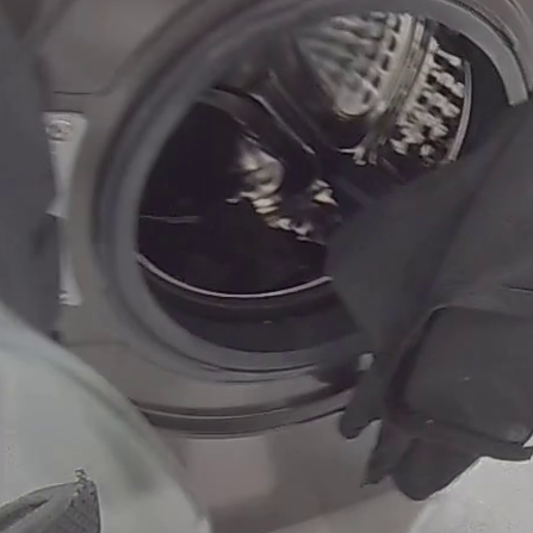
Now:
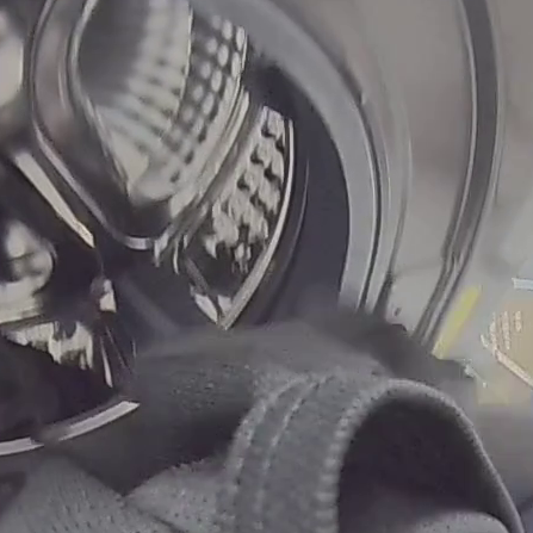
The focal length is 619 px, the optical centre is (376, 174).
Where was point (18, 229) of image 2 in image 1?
[252, 149]
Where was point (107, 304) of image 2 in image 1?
[324, 197]
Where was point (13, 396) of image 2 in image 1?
[289, 255]
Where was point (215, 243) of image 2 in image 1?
[403, 144]
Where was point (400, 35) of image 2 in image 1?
[532, 9]
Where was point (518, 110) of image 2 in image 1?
out of view
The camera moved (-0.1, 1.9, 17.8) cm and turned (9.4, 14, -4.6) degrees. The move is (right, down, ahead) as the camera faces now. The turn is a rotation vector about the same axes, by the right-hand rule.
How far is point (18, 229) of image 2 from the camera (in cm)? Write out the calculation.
In image 1: (252, 149)
Lens distortion: too large to triangulate
Estimated depth ≈ 50.8 cm
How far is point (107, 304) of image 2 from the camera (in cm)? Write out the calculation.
In image 1: (324, 197)
Lens distortion: too large to triangulate
Estimated depth ≈ 56.8 cm
